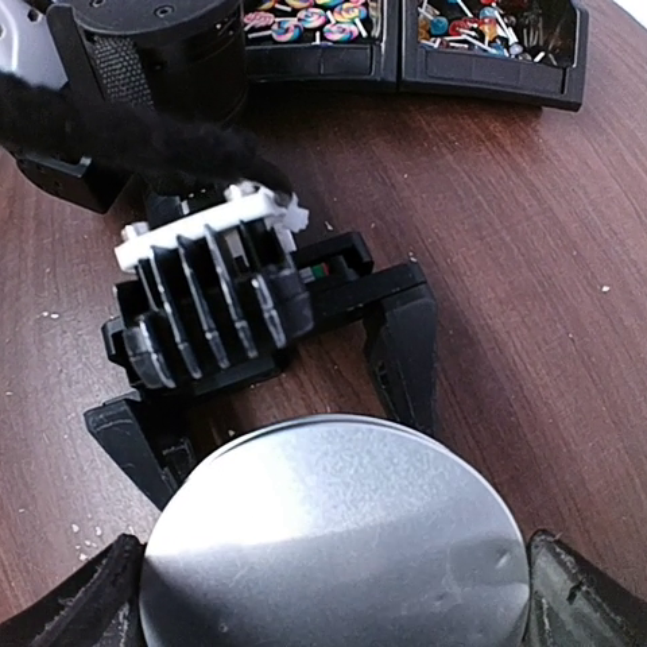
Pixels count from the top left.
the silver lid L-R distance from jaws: 0.1 cm left
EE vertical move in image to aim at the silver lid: up
